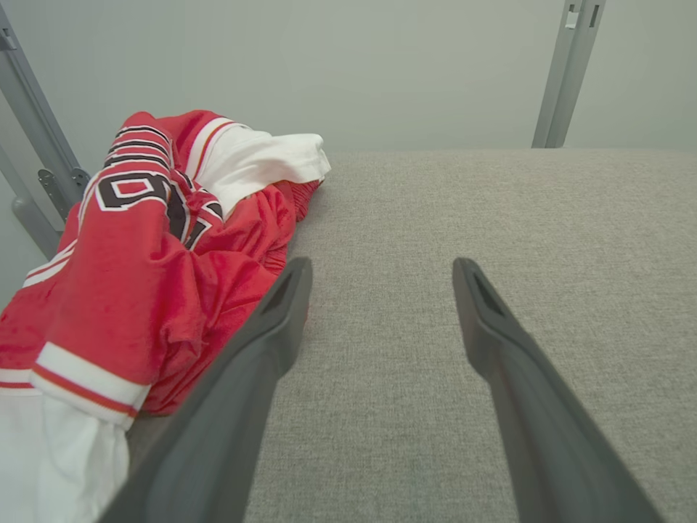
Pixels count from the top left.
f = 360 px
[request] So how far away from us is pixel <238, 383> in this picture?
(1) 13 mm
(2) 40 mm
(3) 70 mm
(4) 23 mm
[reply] (3) 70 mm
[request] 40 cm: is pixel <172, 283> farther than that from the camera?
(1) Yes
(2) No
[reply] (2) No
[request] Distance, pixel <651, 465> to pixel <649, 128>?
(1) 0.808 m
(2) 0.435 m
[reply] (1) 0.808 m
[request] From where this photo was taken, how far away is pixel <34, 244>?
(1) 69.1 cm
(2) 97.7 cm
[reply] (1) 69.1 cm
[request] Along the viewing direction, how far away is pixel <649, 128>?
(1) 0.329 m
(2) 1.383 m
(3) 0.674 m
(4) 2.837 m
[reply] (3) 0.674 m
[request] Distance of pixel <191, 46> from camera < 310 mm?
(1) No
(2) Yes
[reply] (1) No
